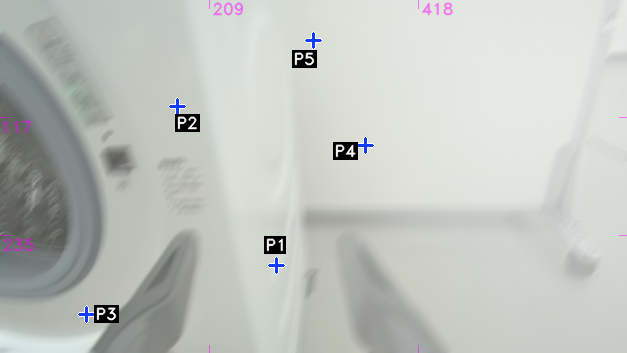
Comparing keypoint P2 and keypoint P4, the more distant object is keypoint P4.
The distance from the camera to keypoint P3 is 37.4 centimeters.
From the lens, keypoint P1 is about 47.8 centimeters away.
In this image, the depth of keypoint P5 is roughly 86.3 centimeters.
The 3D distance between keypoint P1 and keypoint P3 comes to 25.0 centimeters.
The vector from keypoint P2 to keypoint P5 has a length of 66.0 centimeters.
